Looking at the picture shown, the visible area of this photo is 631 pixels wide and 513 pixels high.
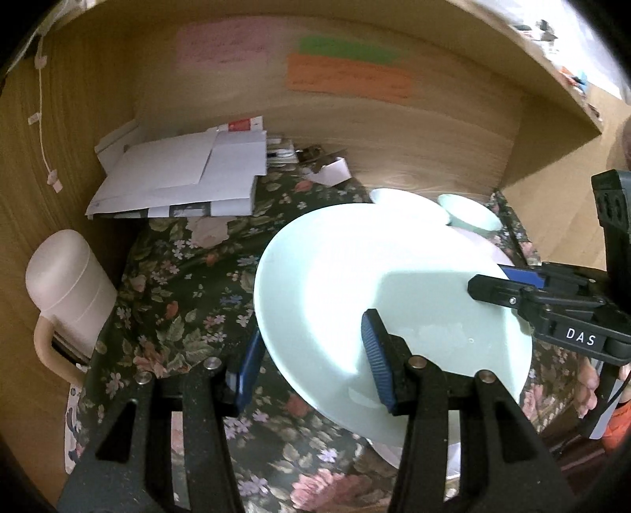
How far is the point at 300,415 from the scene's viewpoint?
0.178 m

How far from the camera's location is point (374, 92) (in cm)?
32.2

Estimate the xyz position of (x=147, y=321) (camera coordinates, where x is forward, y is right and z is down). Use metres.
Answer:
(0.222, -0.192, 0.077)

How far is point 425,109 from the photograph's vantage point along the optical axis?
0.344m

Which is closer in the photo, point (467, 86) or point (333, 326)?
point (333, 326)

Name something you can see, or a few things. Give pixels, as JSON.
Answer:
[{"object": "handle", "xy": [45, 345]}]

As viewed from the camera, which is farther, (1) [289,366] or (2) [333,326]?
(2) [333,326]

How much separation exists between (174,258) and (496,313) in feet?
1.138

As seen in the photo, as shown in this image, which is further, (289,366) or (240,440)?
(240,440)

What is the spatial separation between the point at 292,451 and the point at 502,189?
2.154ft

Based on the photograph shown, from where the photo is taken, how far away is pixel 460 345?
0.122m

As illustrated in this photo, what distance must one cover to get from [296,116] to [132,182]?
0.261m

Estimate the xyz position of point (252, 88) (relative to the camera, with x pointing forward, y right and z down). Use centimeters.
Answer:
(29.6, -9.4, -25.1)

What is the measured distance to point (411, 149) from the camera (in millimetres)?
402

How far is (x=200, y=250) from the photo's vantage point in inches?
11.25

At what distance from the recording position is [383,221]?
0.568 feet

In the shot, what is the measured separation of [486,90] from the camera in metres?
0.304

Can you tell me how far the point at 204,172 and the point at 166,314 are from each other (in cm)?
16.8
